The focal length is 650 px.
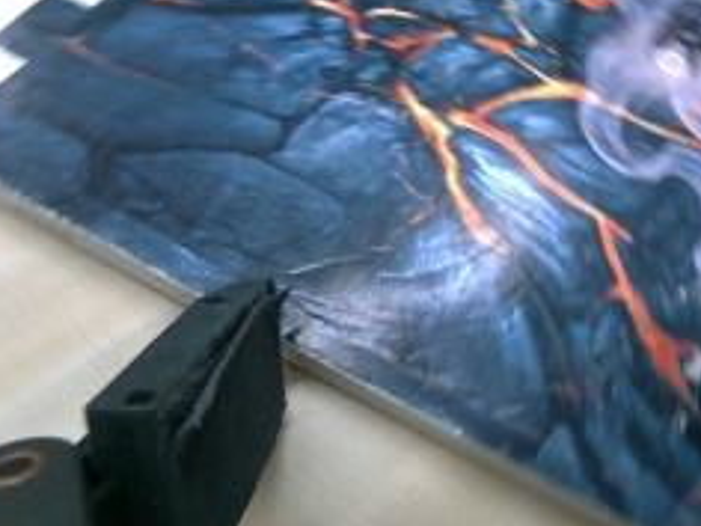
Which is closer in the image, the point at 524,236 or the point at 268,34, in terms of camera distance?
the point at 524,236

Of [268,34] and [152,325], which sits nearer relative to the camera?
[152,325]

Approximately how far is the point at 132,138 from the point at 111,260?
0.082ft

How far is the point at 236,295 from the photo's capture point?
0.09 m

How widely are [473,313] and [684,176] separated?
0.05 m

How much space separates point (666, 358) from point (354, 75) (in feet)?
0.27

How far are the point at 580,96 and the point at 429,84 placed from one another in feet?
0.10

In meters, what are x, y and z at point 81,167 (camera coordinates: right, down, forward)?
(-0.049, -0.018, 0.128)

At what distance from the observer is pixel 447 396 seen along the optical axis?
107 mm

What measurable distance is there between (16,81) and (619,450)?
5.22 inches

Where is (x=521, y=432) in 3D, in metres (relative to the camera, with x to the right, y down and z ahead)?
(0.028, 0.028, 0.104)

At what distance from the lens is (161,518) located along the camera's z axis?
64 mm

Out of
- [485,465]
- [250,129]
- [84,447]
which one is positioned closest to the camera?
[84,447]

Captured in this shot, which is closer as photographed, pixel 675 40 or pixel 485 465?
pixel 485 465

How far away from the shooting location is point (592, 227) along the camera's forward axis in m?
0.12

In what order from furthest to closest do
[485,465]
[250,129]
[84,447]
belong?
[250,129]
[485,465]
[84,447]

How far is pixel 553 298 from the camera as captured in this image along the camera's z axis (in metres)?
0.11

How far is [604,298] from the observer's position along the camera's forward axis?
4.36 inches

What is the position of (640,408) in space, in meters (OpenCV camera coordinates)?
(0.050, 0.025, 0.104)

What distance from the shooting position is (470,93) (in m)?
0.13

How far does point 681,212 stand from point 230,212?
3.37 inches

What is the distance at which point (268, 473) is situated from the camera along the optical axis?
105mm

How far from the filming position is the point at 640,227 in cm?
11.6
